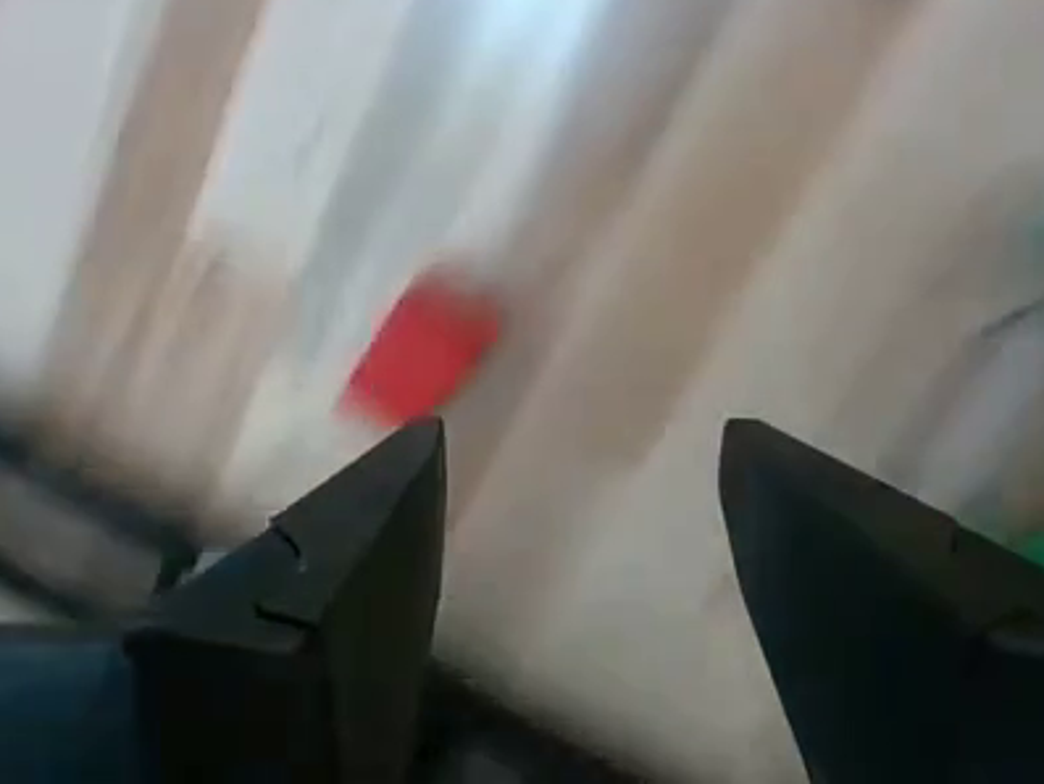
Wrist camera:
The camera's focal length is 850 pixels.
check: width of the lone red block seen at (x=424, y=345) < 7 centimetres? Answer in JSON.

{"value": true}

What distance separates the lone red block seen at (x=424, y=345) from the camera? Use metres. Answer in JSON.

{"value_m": 0.28}

